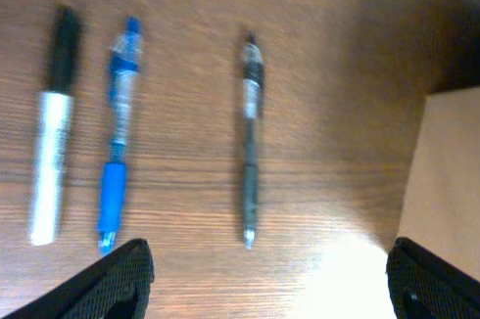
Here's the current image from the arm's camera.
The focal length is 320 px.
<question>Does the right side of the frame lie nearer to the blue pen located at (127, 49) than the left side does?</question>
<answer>no</answer>
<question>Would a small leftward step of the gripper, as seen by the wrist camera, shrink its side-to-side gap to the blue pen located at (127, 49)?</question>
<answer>yes</answer>
